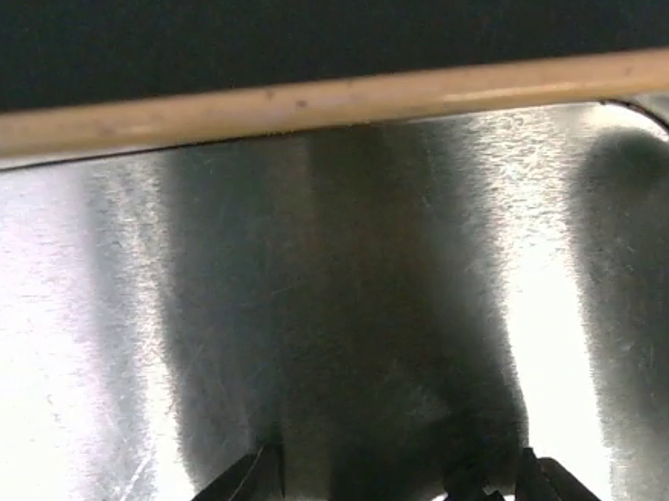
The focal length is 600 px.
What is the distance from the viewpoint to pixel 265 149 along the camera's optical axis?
90 millimetres

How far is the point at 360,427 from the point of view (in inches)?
3.82

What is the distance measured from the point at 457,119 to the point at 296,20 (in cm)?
2.8

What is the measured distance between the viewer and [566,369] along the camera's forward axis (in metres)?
0.094

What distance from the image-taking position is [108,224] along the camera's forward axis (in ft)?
0.299

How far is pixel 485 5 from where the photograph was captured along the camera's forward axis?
0.089 metres

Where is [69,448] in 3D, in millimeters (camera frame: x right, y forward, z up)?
(-42, 98, -32)

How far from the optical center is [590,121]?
88 mm

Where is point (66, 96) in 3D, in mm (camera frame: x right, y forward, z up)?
(-38, 92, 22)

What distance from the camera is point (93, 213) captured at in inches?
3.58

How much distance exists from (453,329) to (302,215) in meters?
0.030

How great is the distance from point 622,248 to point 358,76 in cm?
5.0

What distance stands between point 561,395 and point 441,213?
0.037 meters

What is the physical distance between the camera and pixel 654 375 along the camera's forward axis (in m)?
0.095

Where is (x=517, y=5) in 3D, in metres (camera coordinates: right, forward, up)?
(0.027, 0.088, 0.037)

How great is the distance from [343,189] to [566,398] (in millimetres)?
50

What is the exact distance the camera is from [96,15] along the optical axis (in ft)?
0.295

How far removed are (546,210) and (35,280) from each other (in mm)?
78
